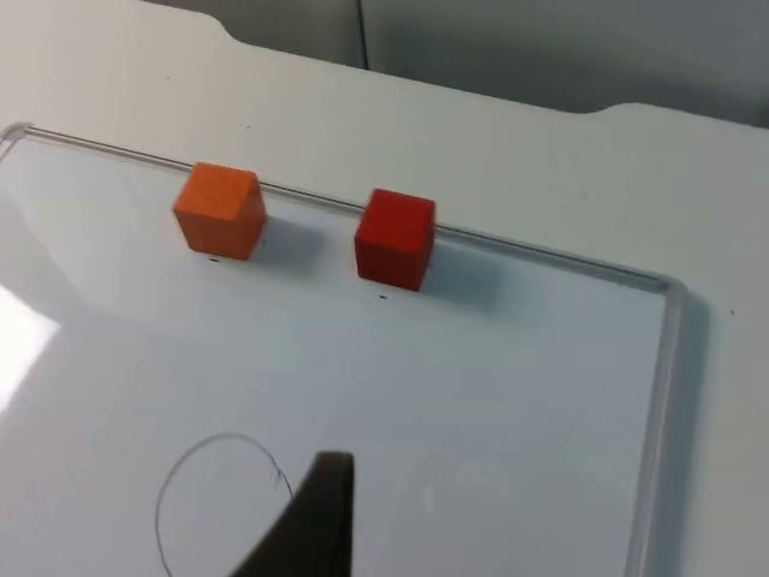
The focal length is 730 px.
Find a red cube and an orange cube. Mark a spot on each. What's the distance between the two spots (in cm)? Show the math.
Red cube: at (397, 231), depth: about 51.6 cm
Orange cube: at (220, 210), depth: about 53.7 cm
Offset across the image: about 13.0 cm
Depth offset = 53.7 - 51.6 = 2.1 cm
Total distance = sqrt(offset across the image^2 + depth offset^2) = sqrt(13.0^2 + 2.1^2) = 13.2 cm
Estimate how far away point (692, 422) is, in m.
0.496
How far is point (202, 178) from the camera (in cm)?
55.5
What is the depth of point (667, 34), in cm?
62.5
